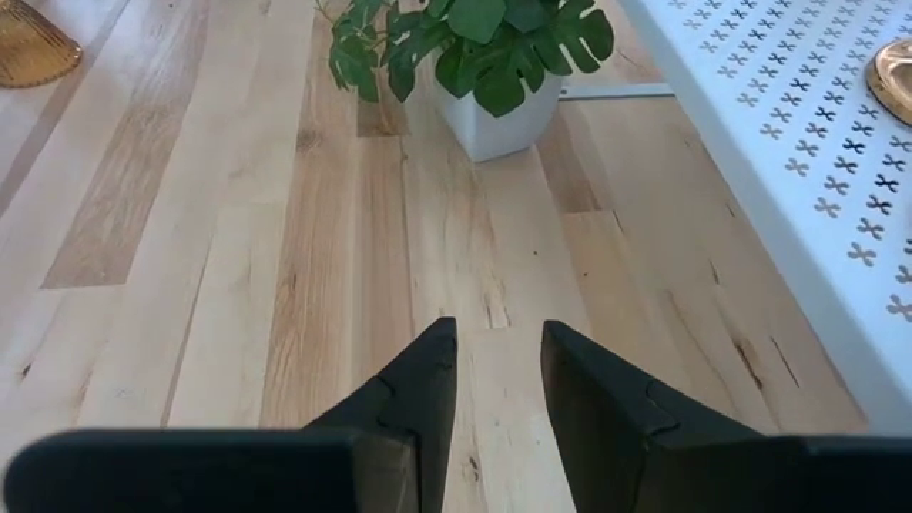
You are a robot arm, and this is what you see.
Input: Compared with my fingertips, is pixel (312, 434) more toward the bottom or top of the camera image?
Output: bottom
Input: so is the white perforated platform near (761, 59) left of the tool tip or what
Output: no
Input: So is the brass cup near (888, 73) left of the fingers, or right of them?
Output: right
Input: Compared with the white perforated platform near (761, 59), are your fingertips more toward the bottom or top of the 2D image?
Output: bottom
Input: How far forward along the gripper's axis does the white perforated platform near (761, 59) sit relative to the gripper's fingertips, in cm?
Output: roughly 9.0 cm
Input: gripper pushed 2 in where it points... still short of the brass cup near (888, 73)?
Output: yes
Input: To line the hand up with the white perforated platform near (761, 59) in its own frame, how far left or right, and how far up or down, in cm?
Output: right 10.2 cm, up 6.5 cm
